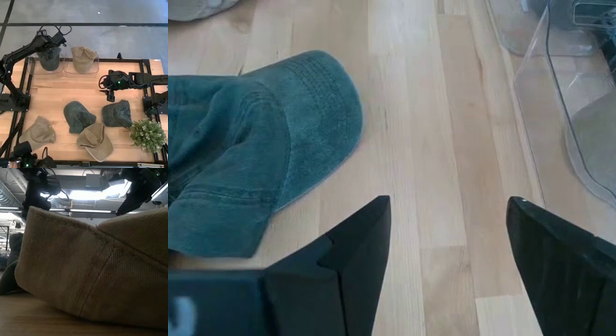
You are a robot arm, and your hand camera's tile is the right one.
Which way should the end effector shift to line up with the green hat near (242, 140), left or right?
left
